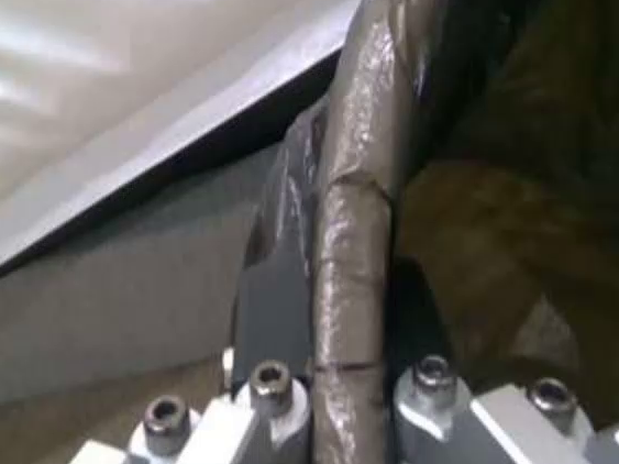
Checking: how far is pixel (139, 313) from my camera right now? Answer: about 0.541 meters
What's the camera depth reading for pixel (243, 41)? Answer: about 0.360 meters
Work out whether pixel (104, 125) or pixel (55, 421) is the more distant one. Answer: pixel (55, 421)
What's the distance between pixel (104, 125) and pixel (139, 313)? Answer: about 0.230 meters
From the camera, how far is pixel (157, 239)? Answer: about 0.488 meters
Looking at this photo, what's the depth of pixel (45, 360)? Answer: about 0.548 meters
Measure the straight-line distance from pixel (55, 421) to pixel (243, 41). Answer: about 0.405 meters
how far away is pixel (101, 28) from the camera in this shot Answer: about 0.310 meters
